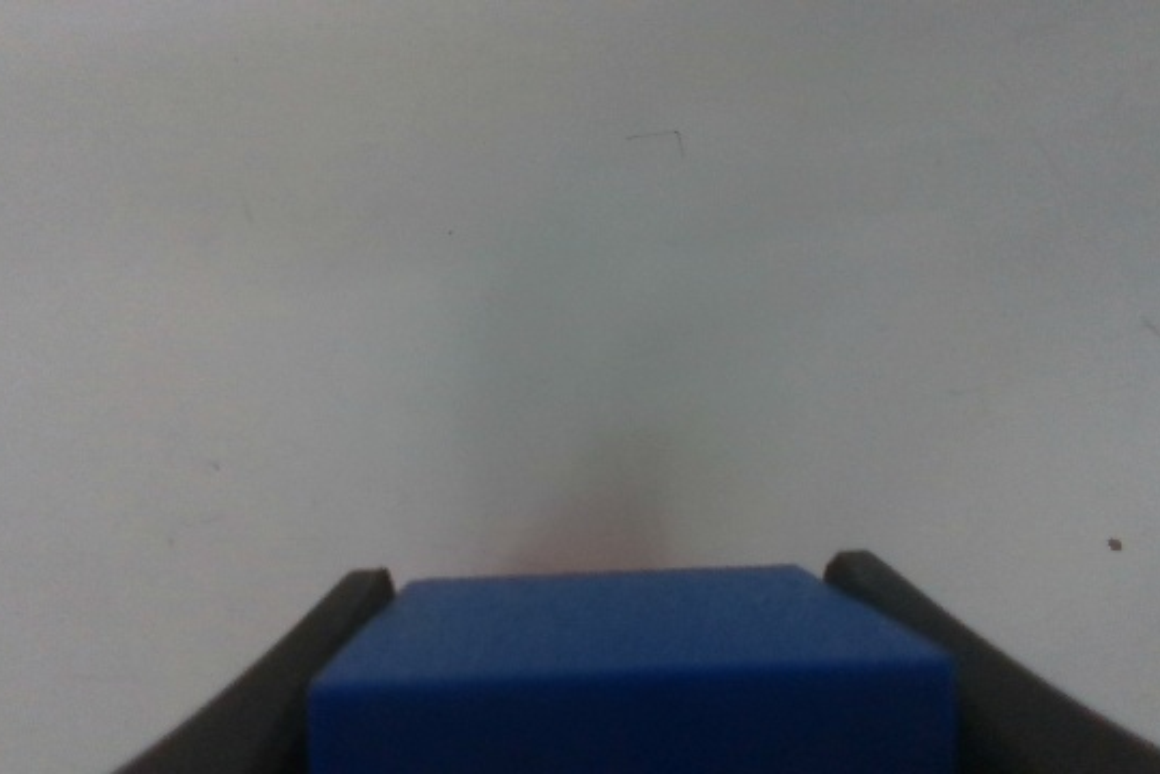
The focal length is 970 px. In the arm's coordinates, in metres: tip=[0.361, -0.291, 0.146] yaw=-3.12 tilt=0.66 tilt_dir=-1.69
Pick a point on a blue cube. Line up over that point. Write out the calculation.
Blue cube: pixel (632, 667)
Where the gripper would land: (629, 625)
Gap right in the image ≈ -0.003 m
Gap up in the image ≈ -0.005 m
Image right, in the arm's axes = (cos(yaw), sin(yaw)) = (cos(-3.12), sin(-3.12)) = (-1.000, -0.022)
Image up, in the arm's axes = (-sin(yaw), cos(yaw)) = (0.022, -1.000)
Move = gap right * image right + gap up * image up = -0.003 * (-1.000, -0.022) + (-0.005) * (0.022, -1.000) = (0.003, 0.005) m
Target = tip + move = (0.361, -0.291) + (0.003, 0.005) = (0.364, -0.286) m
Distance to move = sqrt(0.003^2 + 0.005^2) = 0.006 m
Lined up to begin with (within 0.02 m)? 0.006 < 0.02, so yes
